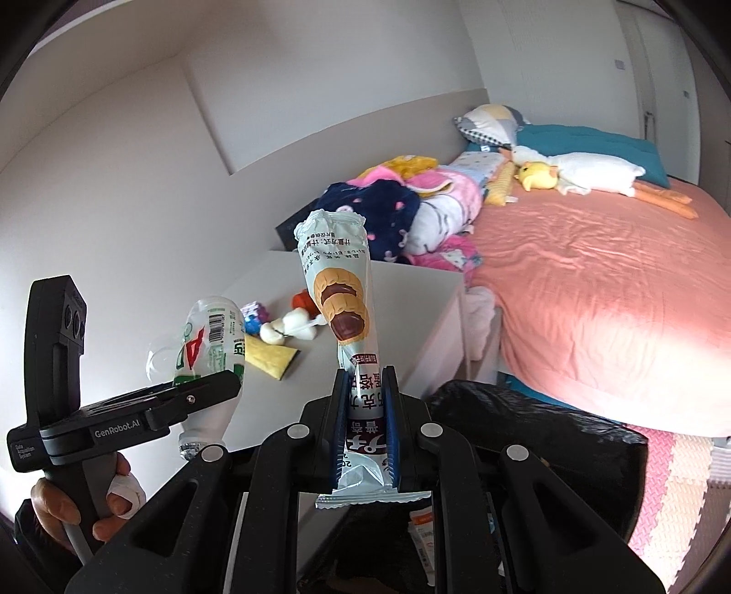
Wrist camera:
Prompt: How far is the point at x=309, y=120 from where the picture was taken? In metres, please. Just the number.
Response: 0.661

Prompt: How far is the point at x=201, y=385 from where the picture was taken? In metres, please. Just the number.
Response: 0.142

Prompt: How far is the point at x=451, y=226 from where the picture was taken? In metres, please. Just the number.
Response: 0.784

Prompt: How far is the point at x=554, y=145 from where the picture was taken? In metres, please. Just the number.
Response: 1.136

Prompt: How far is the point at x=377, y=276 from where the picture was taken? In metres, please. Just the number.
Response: 0.440

